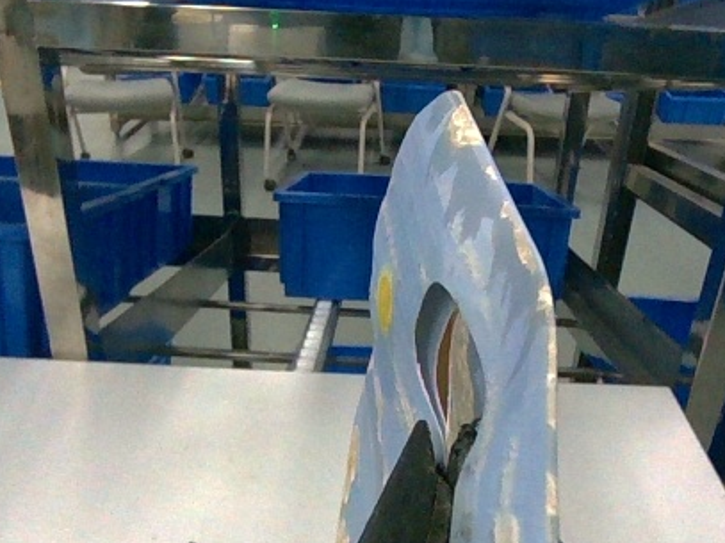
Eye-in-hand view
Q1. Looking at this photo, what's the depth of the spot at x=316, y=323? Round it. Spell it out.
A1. One hundred four centimetres.

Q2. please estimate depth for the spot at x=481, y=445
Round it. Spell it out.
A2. Eight centimetres.

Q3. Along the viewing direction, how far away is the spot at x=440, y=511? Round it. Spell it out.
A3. Eight centimetres.

